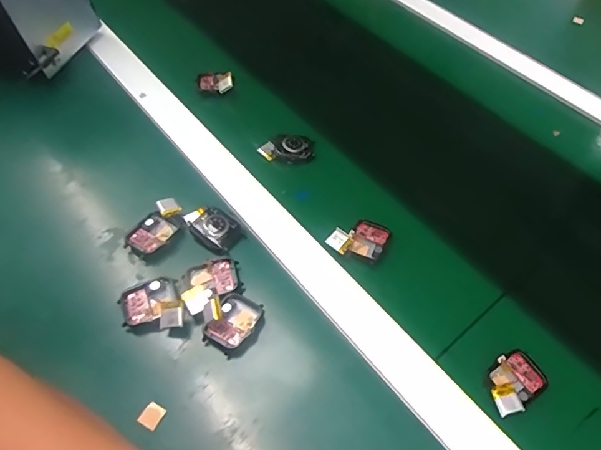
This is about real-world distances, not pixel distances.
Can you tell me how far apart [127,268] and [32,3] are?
326 mm

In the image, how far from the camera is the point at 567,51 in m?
0.653

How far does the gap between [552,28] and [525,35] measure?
0.055 metres

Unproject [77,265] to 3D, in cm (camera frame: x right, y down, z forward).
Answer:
(-19.9, 3.6, 43.8)

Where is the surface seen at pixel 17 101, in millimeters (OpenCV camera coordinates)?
(-316, -141, 548)

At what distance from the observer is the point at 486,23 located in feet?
2.316

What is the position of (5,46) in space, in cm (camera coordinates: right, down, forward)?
(-38.5, -23.9, 64.1)

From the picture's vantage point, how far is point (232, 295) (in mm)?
393

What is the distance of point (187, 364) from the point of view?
0.368 metres

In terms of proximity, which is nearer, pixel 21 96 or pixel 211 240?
pixel 211 240

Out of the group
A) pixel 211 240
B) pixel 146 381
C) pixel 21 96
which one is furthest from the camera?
pixel 21 96

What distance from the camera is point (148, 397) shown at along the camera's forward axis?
357 mm

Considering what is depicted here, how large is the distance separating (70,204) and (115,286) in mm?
118

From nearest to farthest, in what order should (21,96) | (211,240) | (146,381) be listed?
(146,381), (211,240), (21,96)

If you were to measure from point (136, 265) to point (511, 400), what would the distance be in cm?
33.7

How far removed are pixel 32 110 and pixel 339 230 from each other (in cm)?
39.6

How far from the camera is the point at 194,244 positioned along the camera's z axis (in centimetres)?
43.8

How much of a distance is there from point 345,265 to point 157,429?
7.75 inches

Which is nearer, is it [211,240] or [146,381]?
[146,381]

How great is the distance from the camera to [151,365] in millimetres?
373

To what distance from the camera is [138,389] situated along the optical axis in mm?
363

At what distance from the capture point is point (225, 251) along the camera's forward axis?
0.424 meters
